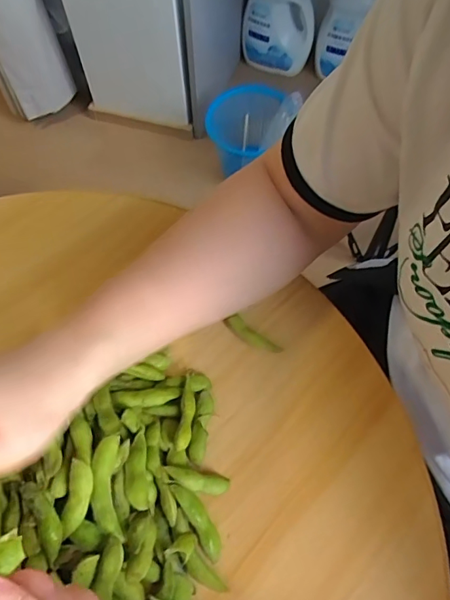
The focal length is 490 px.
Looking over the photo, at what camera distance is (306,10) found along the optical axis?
1.329m

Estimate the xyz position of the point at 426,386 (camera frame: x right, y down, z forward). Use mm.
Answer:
(178, 76, 431)

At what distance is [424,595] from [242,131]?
3.889 ft

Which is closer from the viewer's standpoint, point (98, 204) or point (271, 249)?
point (271, 249)

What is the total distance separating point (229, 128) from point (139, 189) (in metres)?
0.380

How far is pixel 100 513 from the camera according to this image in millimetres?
312

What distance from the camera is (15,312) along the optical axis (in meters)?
0.418

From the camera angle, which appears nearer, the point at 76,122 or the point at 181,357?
the point at 181,357

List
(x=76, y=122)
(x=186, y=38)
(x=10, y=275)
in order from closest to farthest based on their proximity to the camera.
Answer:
(x=10, y=275), (x=186, y=38), (x=76, y=122)

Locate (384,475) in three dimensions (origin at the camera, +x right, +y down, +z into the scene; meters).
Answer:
(0.114, 0.125, 0.352)

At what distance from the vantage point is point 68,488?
0.315 metres

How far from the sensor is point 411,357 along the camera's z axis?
449 millimetres

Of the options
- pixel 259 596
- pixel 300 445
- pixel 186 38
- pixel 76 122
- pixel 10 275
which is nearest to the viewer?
pixel 259 596

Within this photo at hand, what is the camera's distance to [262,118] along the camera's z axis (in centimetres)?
131.2

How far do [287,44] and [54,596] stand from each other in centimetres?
150.5

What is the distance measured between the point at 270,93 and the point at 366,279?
884 mm

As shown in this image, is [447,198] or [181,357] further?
[181,357]

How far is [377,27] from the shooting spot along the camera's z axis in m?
0.258

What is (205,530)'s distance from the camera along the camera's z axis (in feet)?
1.076

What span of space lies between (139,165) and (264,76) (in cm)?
50.1

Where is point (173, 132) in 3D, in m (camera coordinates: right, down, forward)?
(-0.157, -0.506, 1.449)

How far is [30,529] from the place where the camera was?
30.0 cm

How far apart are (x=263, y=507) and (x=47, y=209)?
0.322 meters
